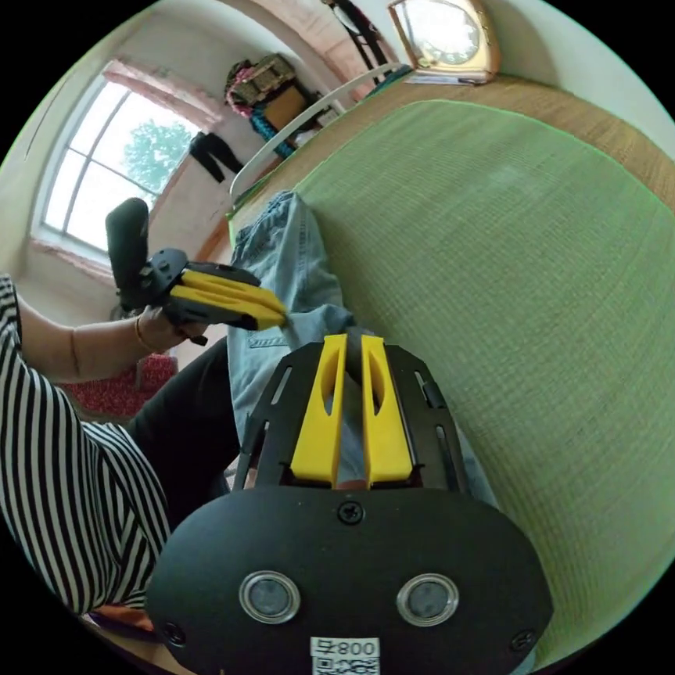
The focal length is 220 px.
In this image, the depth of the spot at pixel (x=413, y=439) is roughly 6.6 cm.
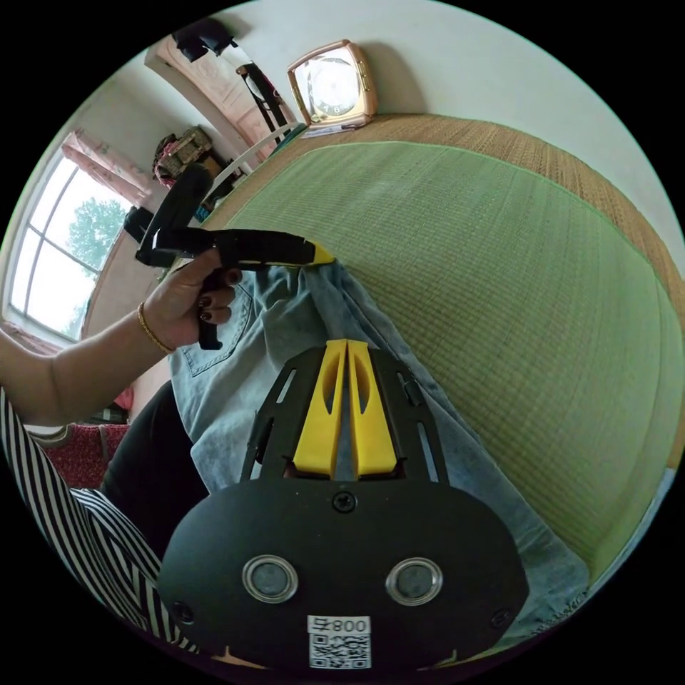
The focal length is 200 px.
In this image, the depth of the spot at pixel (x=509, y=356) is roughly 15.7 cm.
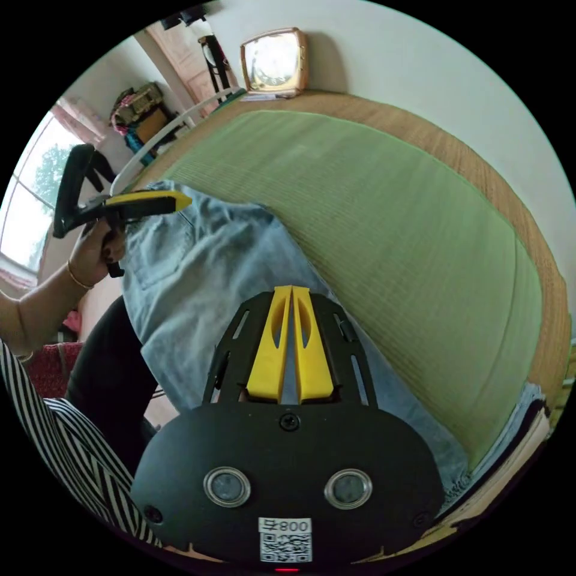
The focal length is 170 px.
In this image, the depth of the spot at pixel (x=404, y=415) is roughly 16.3 cm.
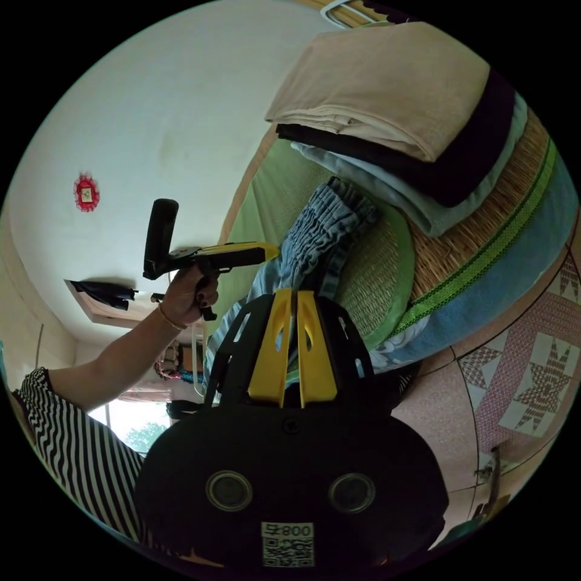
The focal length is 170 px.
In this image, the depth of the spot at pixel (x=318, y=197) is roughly 21.3 cm.
